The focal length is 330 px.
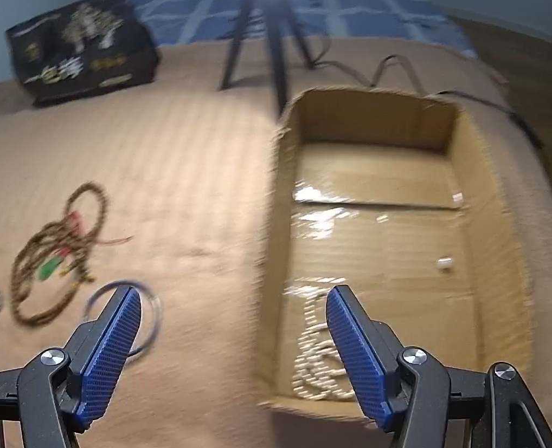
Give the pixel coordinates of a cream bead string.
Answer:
(316, 363)

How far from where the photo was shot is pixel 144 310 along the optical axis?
0.814 feet

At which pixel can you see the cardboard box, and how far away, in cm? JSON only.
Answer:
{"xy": [278, 233], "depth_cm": 23.9}

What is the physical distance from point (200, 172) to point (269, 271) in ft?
0.521

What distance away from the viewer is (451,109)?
274 mm

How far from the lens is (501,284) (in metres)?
0.200

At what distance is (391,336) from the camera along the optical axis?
91 millimetres

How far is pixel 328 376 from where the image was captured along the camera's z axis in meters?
0.208

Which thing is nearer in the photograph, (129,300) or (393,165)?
(129,300)

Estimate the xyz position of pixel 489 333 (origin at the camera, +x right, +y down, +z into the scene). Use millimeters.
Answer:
(158, 81, 198)

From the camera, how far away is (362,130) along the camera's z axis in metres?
0.314

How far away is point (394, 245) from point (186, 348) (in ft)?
0.595

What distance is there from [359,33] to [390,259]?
0.434 m

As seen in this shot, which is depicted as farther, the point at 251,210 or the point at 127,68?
the point at 127,68

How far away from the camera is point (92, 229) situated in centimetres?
29.5

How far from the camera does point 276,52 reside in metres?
0.316

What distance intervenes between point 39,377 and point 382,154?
32.0 centimetres

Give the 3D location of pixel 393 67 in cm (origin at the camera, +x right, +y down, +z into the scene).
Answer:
(17.3, -21.6, 41.4)

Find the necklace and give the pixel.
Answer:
(53, 271)

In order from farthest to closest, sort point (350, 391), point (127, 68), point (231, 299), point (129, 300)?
1. point (127, 68)
2. point (231, 299)
3. point (350, 391)
4. point (129, 300)
